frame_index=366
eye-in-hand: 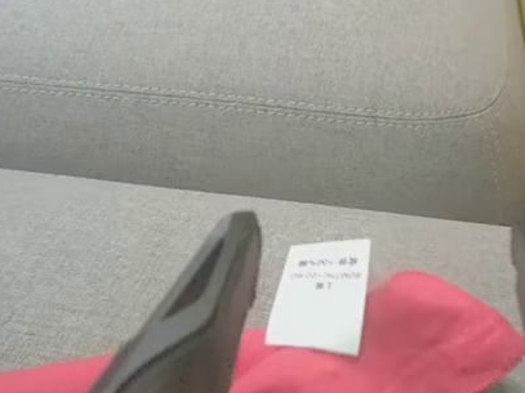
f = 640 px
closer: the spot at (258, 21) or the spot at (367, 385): the spot at (367, 385)
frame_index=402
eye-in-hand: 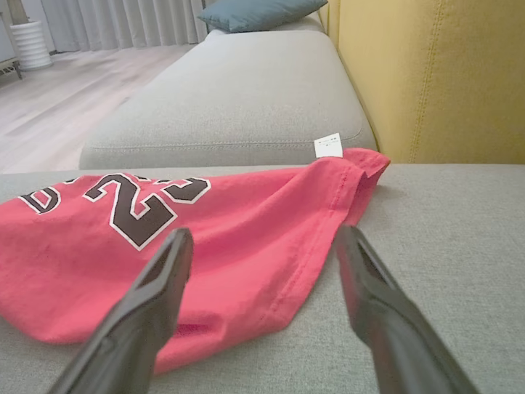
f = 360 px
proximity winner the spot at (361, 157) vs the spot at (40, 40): the spot at (361, 157)
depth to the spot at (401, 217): 32.8 cm
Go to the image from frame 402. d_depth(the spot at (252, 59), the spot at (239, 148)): 40.8 cm
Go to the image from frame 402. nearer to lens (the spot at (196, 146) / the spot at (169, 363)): the spot at (169, 363)
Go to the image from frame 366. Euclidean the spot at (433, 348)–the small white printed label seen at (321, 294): 3.5 cm
